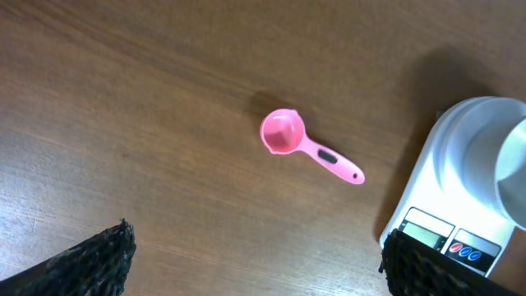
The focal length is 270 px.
<question>Seen from the wrist camera, if a straight sideways move brings the gripper against the blue MODE button @ (475, 255), which side of the blue MODE button @ (475, 255), left or right, gets touched?</question>
<answer>left</answer>
<question>Would 'it's to the left of the blue MODE button @ (475, 255)' be a correct hint for locating the scoop @ (285, 139) in this photo?</question>
<answer>yes</answer>
